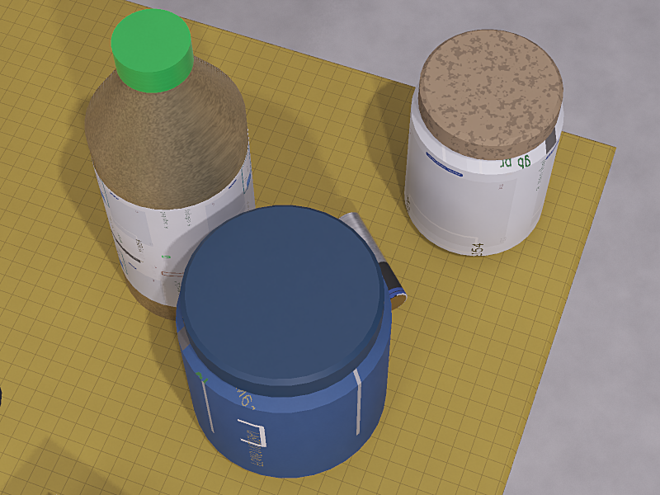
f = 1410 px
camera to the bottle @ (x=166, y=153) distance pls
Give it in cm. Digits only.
55.0

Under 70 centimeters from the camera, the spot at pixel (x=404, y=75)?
No.

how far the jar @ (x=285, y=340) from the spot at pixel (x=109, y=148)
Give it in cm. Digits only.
10.4

